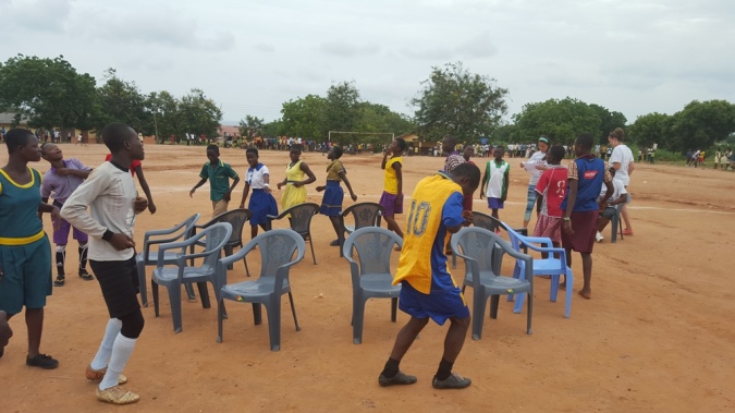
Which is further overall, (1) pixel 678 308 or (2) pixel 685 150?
(2) pixel 685 150

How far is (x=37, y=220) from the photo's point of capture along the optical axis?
3.87 metres

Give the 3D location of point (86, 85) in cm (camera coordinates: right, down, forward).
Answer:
(-2915, -1254, 5125)

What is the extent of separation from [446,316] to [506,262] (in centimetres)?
465

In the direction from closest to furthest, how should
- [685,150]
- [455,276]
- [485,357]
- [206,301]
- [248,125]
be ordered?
1. [485,357]
2. [206,301]
3. [455,276]
4. [685,150]
5. [248,125]

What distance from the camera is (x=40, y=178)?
13.2ft

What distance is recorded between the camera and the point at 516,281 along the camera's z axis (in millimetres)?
4957

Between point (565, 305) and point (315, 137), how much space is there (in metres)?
48.4

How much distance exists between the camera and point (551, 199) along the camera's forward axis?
247 inches

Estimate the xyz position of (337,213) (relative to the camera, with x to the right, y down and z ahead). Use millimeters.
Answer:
(-497, 107, 8055)

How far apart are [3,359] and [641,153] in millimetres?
51448

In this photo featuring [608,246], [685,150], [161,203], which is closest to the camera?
[608,246]

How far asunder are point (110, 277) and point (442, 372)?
8.06ft

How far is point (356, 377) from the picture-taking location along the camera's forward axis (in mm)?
3947

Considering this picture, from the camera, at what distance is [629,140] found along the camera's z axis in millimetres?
61875

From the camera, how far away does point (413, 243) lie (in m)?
3.59

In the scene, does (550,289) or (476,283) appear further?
(550,289)

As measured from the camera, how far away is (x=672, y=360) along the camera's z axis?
14.6 ft

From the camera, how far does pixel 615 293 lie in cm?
637

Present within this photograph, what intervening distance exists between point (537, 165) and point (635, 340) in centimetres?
422

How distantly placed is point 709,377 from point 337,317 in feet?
11.2

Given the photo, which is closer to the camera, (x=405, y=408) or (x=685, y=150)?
(x=405, y=408)

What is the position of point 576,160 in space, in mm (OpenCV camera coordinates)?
(2517, -551, 5945)
